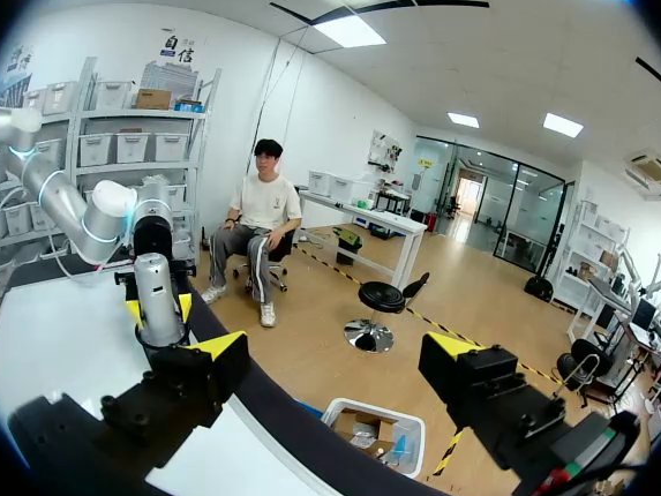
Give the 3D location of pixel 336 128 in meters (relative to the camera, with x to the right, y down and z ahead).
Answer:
(0.093, -1.919, 3.583)

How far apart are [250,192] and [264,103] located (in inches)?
61.11

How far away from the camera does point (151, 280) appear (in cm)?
23.4

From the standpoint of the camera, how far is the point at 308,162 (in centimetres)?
340.3

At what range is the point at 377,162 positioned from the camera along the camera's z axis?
480.7 centimetres

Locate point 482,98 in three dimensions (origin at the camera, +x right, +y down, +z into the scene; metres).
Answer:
(2.371, -2.329, 2.701)

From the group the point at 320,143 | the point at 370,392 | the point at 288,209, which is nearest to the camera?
the point at 370,392

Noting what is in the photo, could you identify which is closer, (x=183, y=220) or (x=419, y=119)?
(x=183, y=220)

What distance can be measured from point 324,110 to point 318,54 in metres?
0.904

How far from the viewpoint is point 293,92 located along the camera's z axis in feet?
8.956

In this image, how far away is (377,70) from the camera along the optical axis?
297.8cm

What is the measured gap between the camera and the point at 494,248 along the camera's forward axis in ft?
16.789

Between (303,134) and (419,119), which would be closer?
(303,134)

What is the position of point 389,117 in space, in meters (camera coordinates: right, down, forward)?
(1.257, -2.799, 4.561)

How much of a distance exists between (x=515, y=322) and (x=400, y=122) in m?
4.782

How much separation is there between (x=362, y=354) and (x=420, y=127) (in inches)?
243.73

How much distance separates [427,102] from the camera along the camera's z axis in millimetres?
3791

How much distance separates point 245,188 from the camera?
5.746 ft

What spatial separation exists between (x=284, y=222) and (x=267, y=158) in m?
0.514

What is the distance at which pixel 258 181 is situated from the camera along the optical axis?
172.4 centimetres

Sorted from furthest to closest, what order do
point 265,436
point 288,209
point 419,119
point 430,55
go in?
1. point 419,119
2. point 430,55
3. point 288,209
4. point 265,436

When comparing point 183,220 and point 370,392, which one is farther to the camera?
point 183,220

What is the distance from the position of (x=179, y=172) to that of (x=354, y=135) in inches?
120.49
